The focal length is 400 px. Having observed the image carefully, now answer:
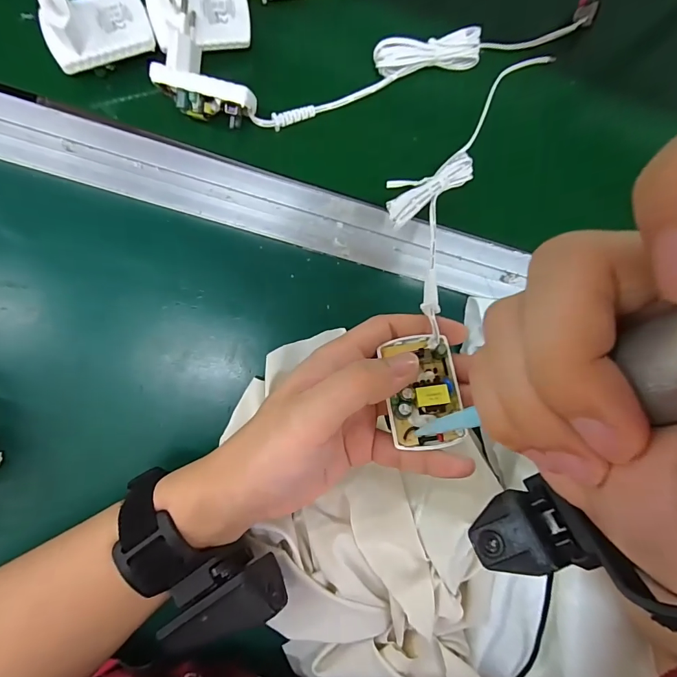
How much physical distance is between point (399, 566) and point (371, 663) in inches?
2.64

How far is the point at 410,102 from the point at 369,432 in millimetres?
276

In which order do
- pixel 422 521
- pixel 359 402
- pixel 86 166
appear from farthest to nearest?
pixel 86 166
pixel 422 521
pixel 359 402

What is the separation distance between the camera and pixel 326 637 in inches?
9.12

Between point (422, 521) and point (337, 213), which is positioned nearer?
point (422, 521)

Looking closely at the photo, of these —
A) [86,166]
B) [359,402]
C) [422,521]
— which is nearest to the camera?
[359,402]

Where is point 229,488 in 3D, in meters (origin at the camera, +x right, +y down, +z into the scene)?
(-0.052, 0.072, 0.184)

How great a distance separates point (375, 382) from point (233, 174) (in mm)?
189

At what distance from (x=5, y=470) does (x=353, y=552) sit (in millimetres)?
224

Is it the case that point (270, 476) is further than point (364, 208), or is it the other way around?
point (364, 208)

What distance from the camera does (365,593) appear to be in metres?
0.220

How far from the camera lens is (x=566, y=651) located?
0.262 m

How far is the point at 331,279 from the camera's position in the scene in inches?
10.94

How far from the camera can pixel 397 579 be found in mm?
216

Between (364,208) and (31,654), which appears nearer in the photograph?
(31,654)

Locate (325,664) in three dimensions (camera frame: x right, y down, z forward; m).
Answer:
(-0.009, 0.200, 0.236)

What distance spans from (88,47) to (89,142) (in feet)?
0.169

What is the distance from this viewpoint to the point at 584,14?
0.309 metres

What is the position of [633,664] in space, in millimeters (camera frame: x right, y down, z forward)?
(195, 217, 266)

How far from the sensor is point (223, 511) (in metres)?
0.187

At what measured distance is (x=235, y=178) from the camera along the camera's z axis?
0.902 ft

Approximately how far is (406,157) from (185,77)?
0.194 m

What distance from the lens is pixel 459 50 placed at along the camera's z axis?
0.289m
